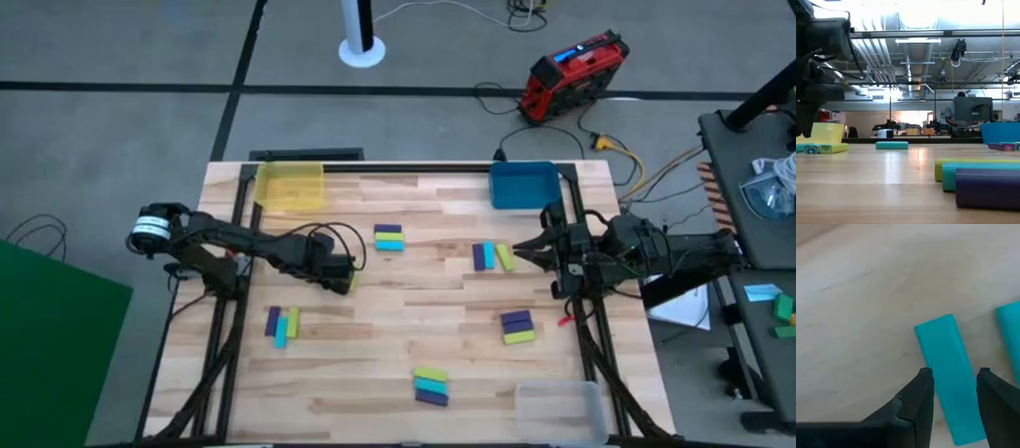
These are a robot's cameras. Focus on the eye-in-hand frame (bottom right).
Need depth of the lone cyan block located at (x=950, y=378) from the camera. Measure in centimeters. About 12.4 cm from the camera.
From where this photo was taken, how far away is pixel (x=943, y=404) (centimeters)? Pixel (x=943, y=404) sits about 12.6 cm away.
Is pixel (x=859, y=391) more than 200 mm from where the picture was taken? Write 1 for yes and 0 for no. 0
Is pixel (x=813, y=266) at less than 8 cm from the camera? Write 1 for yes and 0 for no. 0
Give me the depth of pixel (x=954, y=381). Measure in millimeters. Maybe 124 mm.
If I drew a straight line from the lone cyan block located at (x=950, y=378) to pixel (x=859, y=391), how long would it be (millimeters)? roughly 65 mm
